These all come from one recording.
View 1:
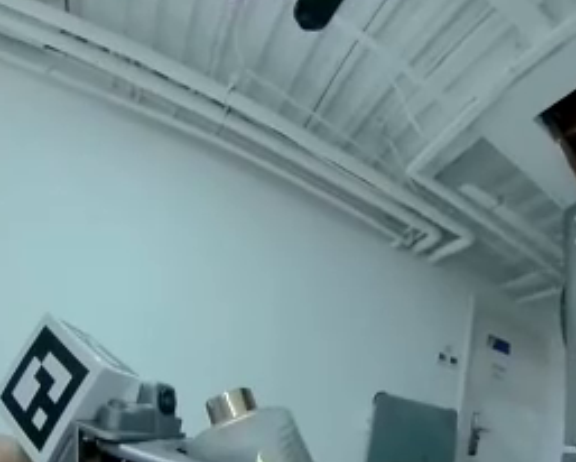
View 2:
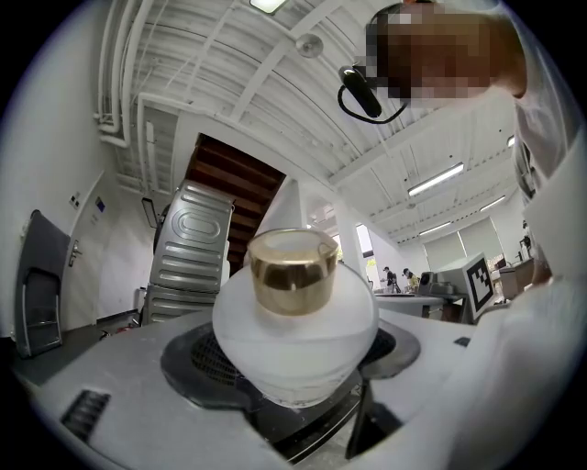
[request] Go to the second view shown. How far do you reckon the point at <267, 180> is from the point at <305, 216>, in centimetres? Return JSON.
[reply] {"value_cm": 82}
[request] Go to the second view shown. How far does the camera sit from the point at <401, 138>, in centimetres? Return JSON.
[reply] {"value_cm": 133}
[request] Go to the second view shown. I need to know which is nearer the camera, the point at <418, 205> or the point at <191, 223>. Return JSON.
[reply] {"value": "point at <191, 223>"}
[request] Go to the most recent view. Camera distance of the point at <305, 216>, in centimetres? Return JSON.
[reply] {"value_cm": 177}
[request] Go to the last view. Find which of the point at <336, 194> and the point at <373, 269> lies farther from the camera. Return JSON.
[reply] {"value": "point at <373, 269>"}
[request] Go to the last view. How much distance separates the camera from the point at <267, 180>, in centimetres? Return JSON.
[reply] {"value_cm": 197}
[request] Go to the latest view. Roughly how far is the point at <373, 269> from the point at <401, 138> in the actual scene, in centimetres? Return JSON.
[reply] {"value_cm": 575}
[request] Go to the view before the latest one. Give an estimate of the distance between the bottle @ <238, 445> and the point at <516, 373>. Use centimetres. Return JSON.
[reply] {"value_cm": 301}
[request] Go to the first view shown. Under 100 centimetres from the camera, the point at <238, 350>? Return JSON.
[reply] {"value": false}
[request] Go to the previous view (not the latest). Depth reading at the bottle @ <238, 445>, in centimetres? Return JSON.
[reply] {"value_cm": 16}
